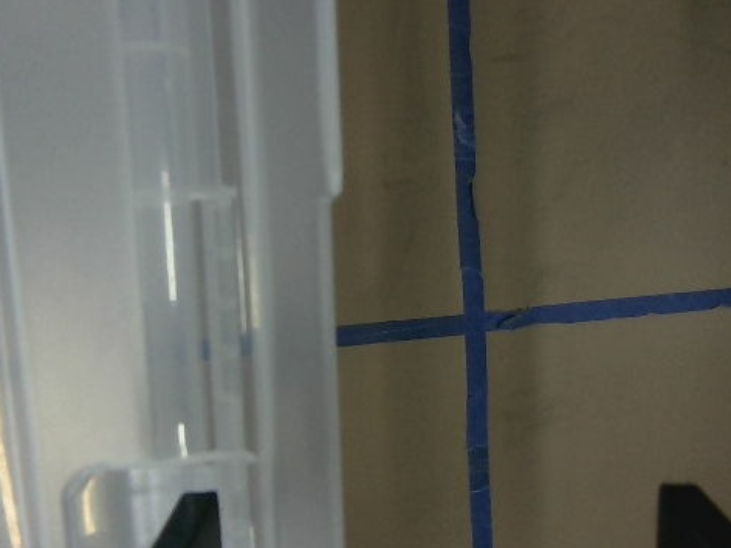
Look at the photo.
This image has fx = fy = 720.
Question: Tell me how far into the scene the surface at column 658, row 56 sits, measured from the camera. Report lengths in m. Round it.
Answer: 0.32 metres

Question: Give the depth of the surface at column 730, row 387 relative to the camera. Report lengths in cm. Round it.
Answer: 36 centimetres

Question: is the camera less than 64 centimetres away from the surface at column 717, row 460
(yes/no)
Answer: yes

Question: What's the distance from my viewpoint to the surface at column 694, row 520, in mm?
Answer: 129 millimetres

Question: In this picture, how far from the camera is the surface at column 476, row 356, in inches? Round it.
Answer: 13 inches

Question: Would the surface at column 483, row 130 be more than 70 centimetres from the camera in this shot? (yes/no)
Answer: no

